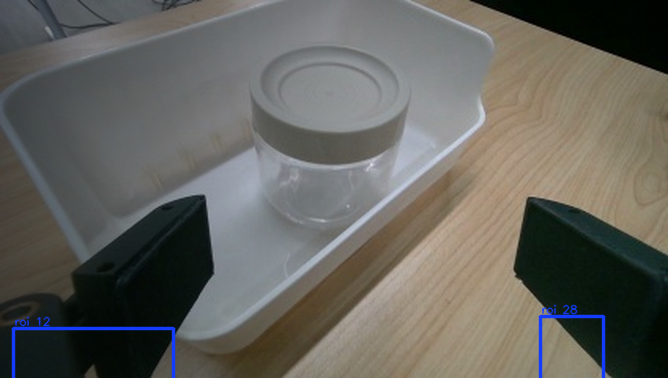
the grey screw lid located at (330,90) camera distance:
6.7in
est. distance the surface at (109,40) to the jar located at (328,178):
13.5in
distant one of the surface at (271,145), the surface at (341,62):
the surface at (341,62)
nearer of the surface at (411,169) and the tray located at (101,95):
the tray located at (101,95)
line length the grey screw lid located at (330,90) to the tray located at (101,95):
4.7in
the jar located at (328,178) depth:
6.4in
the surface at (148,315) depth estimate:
2.6in
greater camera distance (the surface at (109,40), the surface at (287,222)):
the surface at (109,40)
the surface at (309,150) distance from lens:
5.9in
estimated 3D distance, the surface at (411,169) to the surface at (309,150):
5.1in
